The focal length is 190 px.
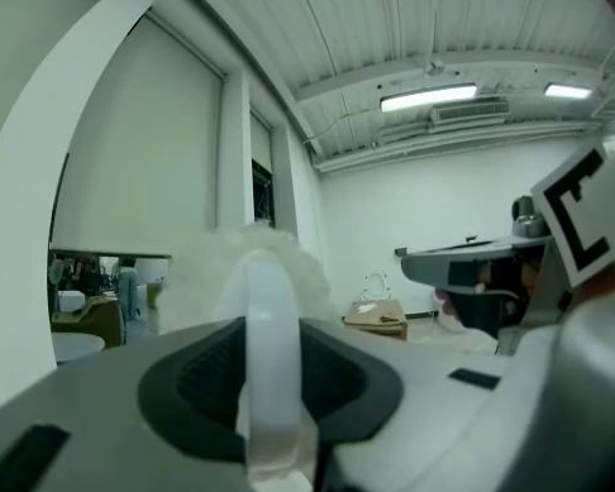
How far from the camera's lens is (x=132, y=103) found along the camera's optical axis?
1.555 ft

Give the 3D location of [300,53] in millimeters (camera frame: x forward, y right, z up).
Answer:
(1264, 27, 1753)

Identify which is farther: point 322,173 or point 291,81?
point 322,173

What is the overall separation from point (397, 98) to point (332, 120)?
94.2 centimetres

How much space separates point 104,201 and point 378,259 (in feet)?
10.19

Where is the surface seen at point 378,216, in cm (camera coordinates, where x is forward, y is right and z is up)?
(295.5, 112.4, 43.7)

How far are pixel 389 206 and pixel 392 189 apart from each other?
0.964 feet

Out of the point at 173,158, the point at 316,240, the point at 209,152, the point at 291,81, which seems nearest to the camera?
the point at 173,158

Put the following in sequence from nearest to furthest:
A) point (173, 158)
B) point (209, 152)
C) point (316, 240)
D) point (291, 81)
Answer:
point (173, 158), point (209, 152), point (291, 81), point (316, 240)

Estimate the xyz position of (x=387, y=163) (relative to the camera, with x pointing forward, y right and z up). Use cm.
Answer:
(293.1, 135.6, 130.8)

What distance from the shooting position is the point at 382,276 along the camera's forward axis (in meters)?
2.67

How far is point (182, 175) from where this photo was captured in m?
0.78

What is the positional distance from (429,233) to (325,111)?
2282mm

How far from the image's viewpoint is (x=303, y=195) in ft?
6.95

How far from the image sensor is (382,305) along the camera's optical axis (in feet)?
6.13

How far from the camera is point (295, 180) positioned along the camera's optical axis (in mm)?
1935

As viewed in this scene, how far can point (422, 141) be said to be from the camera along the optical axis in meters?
2.40

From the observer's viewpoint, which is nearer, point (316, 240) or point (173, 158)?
point (173, 158)

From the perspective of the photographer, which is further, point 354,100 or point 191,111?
point 354,100

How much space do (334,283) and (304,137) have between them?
2.27 meters

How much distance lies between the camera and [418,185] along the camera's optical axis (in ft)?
9.20

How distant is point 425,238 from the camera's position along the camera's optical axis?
2766 mm

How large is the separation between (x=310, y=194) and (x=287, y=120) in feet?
3.18
